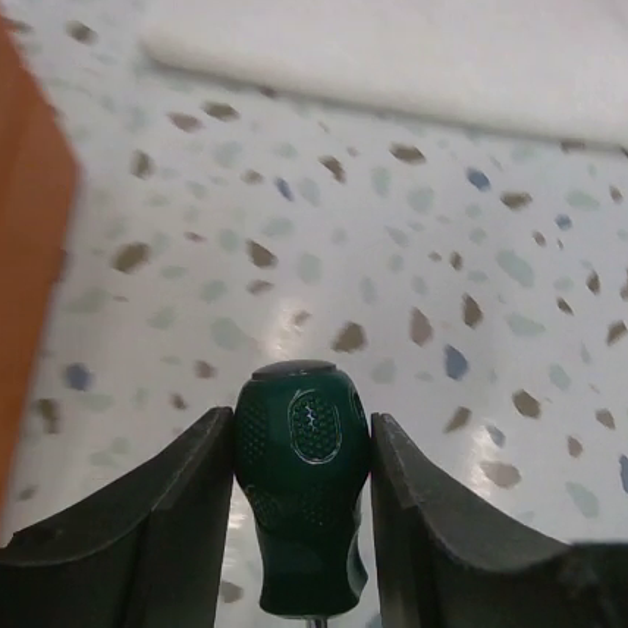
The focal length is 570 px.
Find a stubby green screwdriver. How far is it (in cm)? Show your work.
Position in the image: (302, 487)
Opposite edges: (302, 361), (302, 618)
Size in pixels = 618 - 361 = 257 px
Actual size ≈ 6.0 cm
Depth = focal length · actual size / size in pixels = 570 · 6.0 / 257 = 13.3 cm
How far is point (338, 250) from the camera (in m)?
0.323
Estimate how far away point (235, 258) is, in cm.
31.6
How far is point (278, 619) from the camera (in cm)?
25.0
